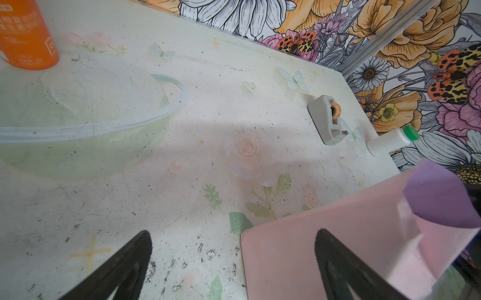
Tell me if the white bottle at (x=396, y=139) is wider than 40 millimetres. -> Yes
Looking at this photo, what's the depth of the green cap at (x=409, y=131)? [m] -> It's about 0.445 metres away.
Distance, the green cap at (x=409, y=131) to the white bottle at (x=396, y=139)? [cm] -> roughly 3.1 centimetres
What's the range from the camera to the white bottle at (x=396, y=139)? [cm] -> About 46.2 centimetres from the camera.
